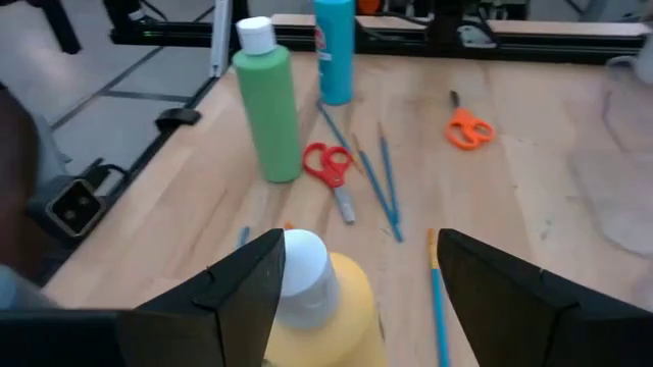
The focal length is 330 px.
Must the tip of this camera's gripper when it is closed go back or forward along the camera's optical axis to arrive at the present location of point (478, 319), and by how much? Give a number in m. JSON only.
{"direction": "back", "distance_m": 0.027}

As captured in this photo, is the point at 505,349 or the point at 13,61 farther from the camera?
the point at 13,61

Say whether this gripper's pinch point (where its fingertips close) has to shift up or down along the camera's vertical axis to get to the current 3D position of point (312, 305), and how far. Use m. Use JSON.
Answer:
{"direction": "down", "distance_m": 0.026}

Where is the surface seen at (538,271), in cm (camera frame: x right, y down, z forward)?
(4.7, 1.9, 7.3)

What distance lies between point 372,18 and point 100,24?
348.2 cm

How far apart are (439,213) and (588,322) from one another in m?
0.286

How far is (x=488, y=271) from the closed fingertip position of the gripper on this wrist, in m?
0.042

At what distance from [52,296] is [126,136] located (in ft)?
6.174

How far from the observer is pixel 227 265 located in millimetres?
76

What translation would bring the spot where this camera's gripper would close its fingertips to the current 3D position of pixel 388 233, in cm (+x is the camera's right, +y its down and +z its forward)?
(4.7, 2.8, 20.5)

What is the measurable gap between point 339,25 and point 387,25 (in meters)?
0.270

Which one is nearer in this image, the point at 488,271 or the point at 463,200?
the point at 488,271

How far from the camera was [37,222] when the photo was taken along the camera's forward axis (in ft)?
0.952

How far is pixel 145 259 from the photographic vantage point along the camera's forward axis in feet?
0.996

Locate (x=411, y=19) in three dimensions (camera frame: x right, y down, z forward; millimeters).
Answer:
(155, -305, 603)

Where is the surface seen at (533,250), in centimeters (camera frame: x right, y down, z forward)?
(18.6, 5.9, 29.5)

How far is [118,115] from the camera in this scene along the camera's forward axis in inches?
79.74

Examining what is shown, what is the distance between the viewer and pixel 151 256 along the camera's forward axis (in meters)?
0.306

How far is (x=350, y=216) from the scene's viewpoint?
0.326m

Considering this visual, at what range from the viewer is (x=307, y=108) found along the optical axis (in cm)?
46.9

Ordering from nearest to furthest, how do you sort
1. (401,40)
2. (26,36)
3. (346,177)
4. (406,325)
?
(406,325) < (346,177) < (401,40) < (26,36)

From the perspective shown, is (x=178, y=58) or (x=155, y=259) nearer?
(x=155, y=259)

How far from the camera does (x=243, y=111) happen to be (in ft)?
1.538

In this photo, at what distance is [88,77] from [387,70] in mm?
2688

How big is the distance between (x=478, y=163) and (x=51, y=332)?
1.312ft

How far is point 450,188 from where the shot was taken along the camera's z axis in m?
0.352

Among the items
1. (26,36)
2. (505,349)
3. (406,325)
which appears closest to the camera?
(505,349)
